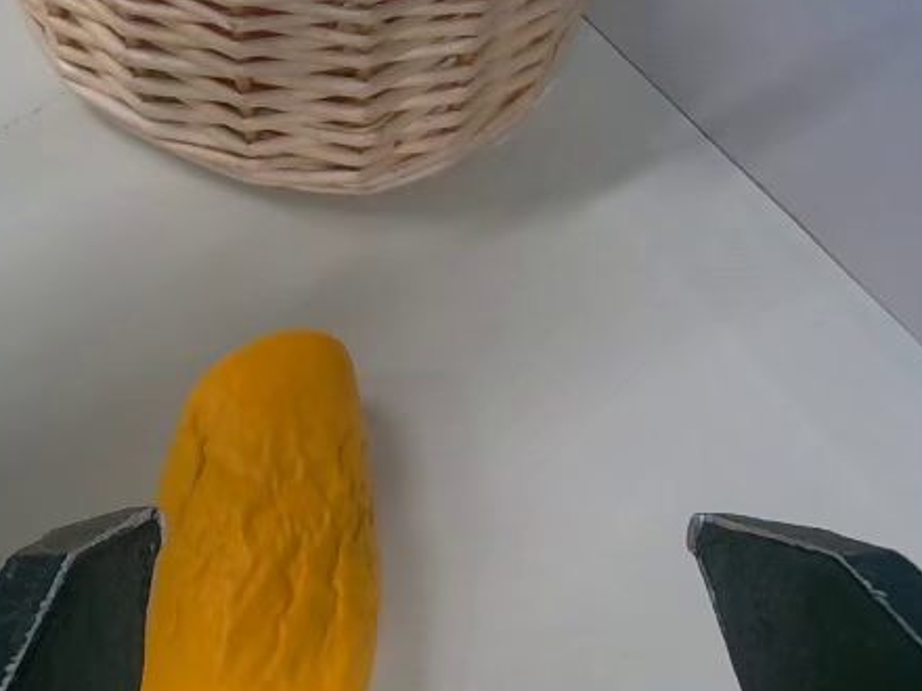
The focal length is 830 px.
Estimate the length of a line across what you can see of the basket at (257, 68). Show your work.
Real span ≈ 15.5 cm
Edges: (57, 68), (552, 68)
Apparent span = 552 − 57 = 495 px
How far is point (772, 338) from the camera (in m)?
0.288
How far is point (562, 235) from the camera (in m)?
0.288
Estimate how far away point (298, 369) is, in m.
0.200
